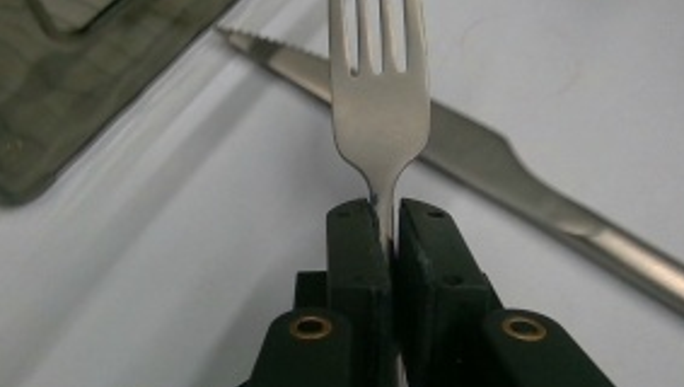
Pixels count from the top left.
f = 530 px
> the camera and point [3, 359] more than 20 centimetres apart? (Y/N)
N
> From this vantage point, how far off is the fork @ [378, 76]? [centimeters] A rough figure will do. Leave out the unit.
12
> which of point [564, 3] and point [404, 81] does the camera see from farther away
point [564, 3]
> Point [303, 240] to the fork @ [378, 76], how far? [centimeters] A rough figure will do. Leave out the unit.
5
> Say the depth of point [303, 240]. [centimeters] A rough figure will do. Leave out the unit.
14
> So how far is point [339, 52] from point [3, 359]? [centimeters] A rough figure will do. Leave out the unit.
11
